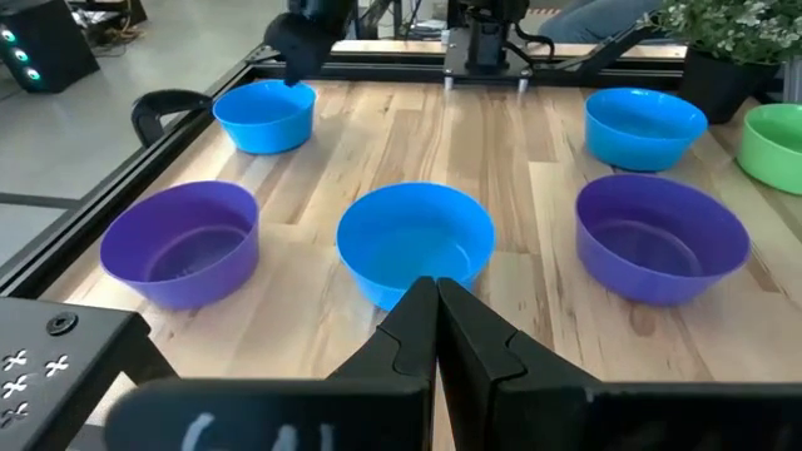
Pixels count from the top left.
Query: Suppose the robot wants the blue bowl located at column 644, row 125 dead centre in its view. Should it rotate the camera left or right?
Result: right
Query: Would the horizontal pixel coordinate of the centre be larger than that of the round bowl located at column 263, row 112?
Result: yes
